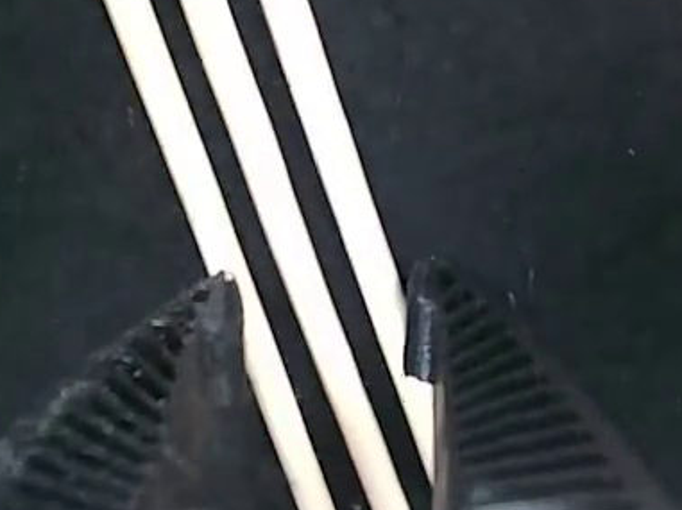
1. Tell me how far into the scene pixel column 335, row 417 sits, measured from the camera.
I'd say 0.139 m.
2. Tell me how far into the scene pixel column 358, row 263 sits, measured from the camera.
I'd say 0.130 m.
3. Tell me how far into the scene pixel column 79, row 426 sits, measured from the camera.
I'd say 0.098 m.
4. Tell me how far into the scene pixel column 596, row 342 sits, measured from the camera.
I'd say 0.140 m.
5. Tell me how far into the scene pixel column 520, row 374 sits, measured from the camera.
I'd say 0.105 m.
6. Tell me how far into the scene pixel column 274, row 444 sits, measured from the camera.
I'd say 0.136 m.
